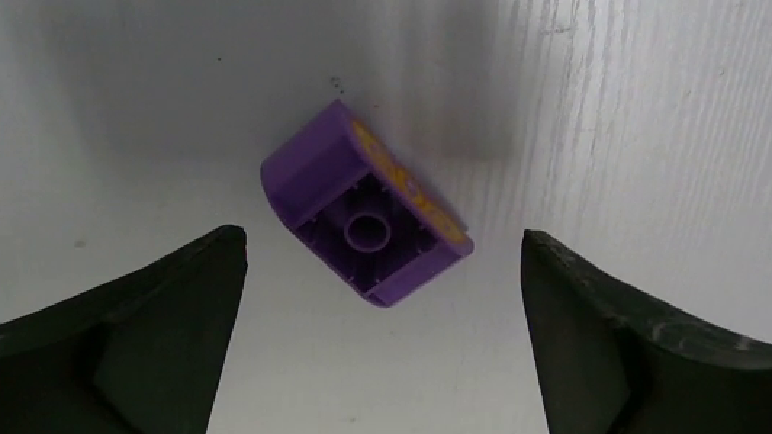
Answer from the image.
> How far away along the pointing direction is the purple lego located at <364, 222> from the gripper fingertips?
Something like 10 mm.
